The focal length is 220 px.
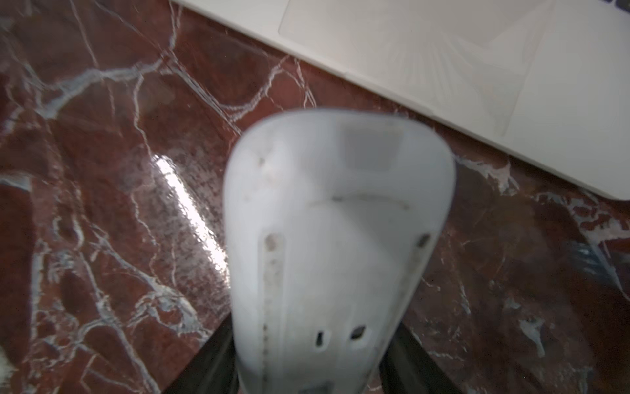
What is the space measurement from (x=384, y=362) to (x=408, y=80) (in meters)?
0.127

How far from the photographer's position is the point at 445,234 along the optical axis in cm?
13.3

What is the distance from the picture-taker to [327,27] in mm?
120

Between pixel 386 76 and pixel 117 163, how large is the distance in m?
0.161

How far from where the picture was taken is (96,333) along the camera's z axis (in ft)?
0.429

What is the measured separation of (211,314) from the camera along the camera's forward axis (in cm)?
13.2

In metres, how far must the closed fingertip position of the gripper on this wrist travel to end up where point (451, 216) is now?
0.100

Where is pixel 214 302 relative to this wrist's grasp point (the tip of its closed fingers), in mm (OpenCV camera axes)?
(-58, 10, 37)

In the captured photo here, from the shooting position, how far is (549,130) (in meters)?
0.124

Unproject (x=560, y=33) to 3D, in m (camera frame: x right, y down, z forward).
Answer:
(0.141, -0.084, 0.124)

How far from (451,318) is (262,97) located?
16.9 centimetres

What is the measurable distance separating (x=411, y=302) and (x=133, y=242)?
0.170 meters

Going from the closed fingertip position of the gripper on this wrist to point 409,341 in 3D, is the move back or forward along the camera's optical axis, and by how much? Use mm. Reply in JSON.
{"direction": "back", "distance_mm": 23}

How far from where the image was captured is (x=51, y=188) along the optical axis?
128 mm

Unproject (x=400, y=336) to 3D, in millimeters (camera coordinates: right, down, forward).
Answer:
(31, 45, 75)

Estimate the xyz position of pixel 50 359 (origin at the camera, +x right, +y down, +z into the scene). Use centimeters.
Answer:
(-15.3, 9.1, 13.0)

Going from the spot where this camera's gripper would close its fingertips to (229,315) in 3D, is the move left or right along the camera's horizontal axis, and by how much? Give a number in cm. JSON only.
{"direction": "left", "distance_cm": 3.3}

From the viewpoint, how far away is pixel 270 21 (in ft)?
0.391

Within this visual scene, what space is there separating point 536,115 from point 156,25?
0.222 metres

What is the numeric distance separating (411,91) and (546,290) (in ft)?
0.464

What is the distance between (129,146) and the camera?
0.422ft

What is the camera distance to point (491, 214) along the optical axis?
0.440ft
